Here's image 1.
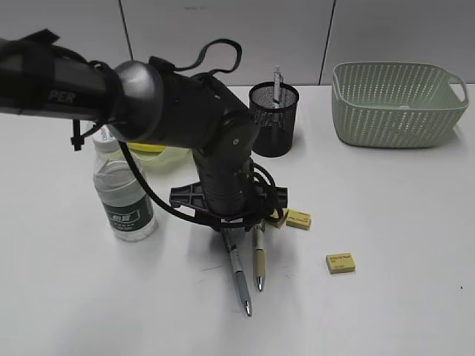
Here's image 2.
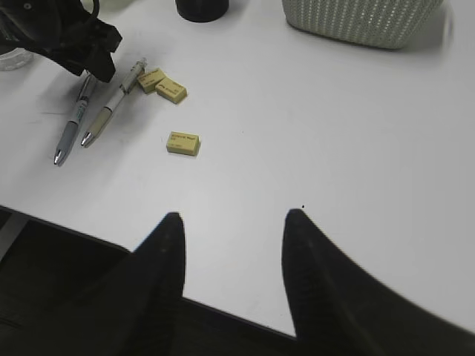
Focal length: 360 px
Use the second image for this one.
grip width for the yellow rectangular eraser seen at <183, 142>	2 cm
